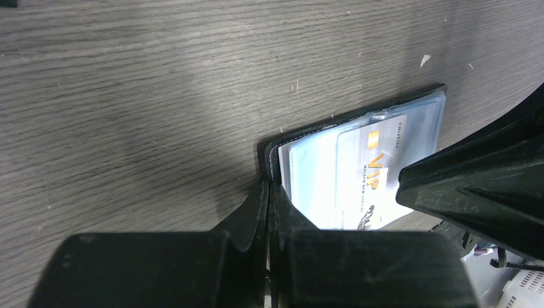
Tell me the distance from the camera to the surface at (24, 255).
A) 10.4cm B) 4.9cm
Answer:
A
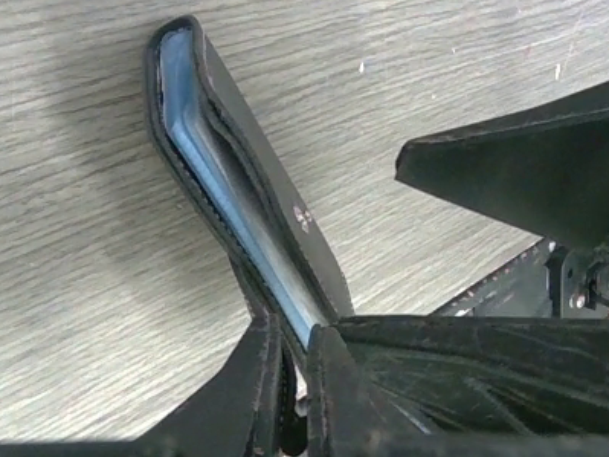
Tell me the distance from the camera to the surface at (238, 71).
A) 12.7cm B) 22.8cm C) 7.1cm
Answer:
B
